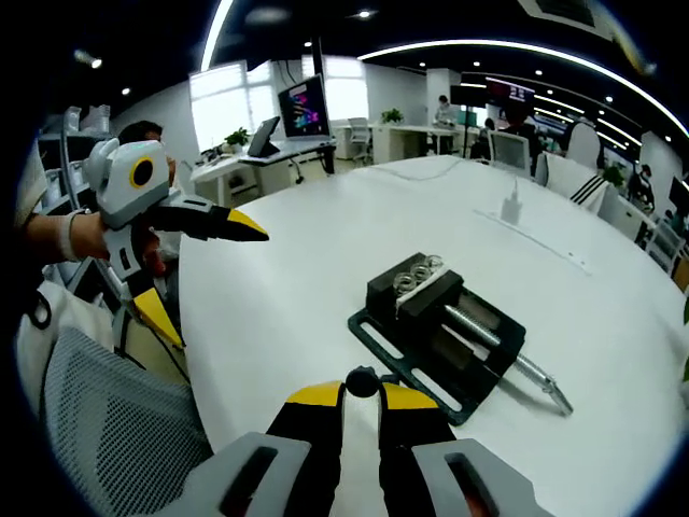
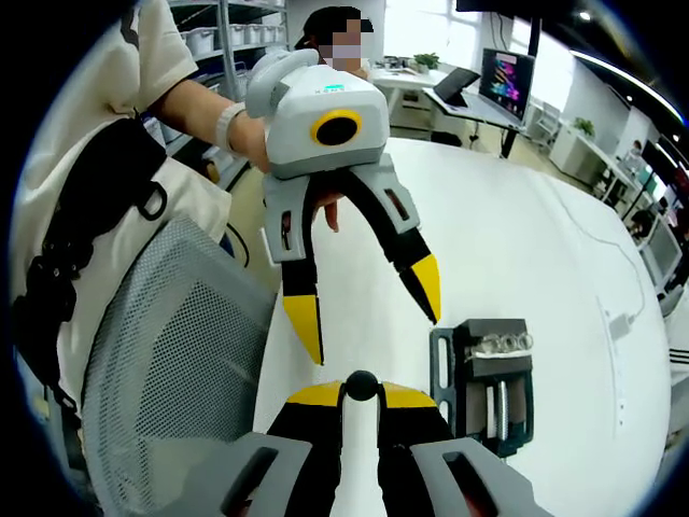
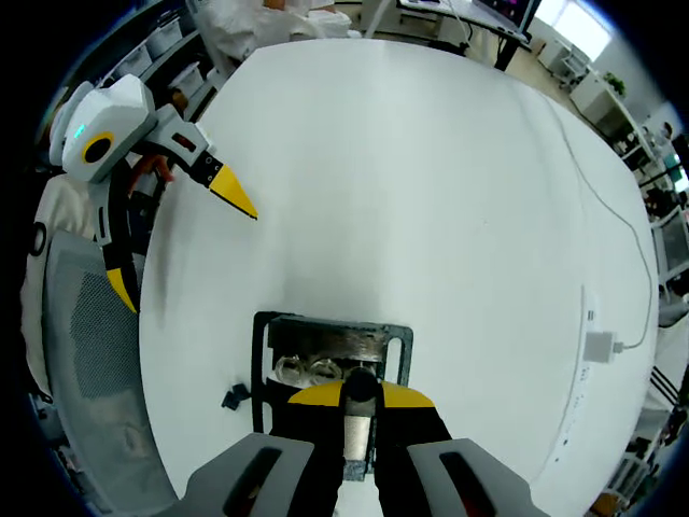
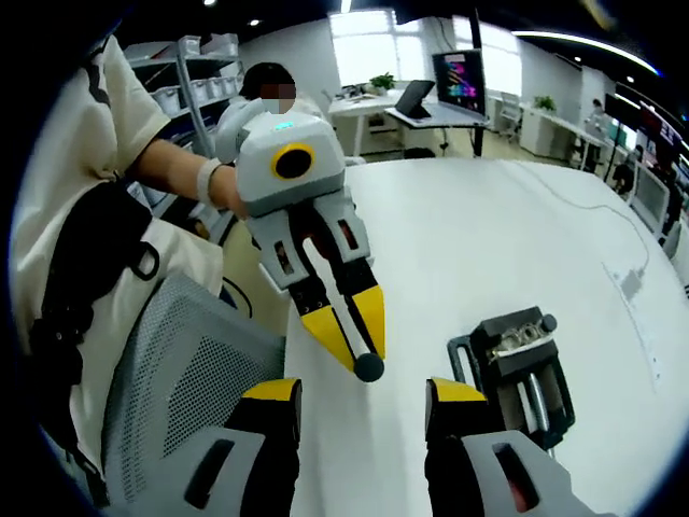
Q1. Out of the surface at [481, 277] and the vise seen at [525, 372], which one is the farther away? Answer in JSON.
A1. {"answer": "surface at [481, 277]"}

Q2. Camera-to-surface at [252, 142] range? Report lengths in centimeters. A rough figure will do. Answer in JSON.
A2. {"answer_cm": 11}

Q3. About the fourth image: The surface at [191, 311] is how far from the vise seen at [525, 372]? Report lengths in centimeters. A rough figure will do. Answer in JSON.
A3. {"answer_cm": 33}

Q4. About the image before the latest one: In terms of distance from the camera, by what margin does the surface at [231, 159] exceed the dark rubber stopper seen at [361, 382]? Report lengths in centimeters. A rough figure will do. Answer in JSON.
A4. {"answer_cm": 10}

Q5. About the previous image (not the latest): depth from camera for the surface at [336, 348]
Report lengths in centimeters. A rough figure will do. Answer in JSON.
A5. {"answer_cm": 14}

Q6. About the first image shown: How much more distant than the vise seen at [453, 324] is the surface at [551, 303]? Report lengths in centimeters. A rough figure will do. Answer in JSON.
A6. {"answer_cm": 3}

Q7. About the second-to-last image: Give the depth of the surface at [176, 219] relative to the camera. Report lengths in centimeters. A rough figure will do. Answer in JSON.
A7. {"answer_cm": 21}

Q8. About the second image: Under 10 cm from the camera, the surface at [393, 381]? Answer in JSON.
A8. {"answer": false}

